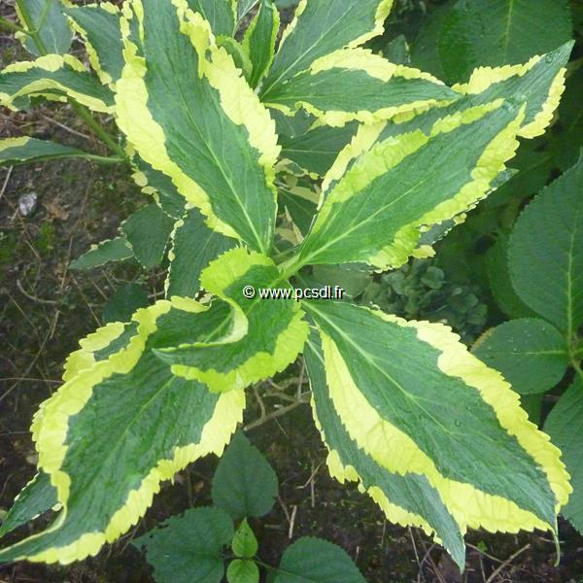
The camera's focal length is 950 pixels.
How far apart are the green leaf near (438, 418) and the background leaf near (526, 354) in real space, point to point (metres)? Answer: That's roughly 0.157 meters.
Estimate the real-world distance between point (444, 261) and the green stem near (97, 128). (Unit: metres) Answer: ~0.262 meters
How far off is the background leaf near (526, 354) from whoever took this picture (metres)? Answer: Approximately 0.557 meters.
The green stem near (97, 128) — depth (metres)? Answer: Around 0.629 meters.
camera-to-point (444, 261) minus camera-to-point (385, 117) (metres)? Answer: Point (444, 261) is farther by 0.229 meters.
Work out how far point (385, 117) is from point (530, 227). (Unit: metres) Answer: Best guess: 0.145 meters.
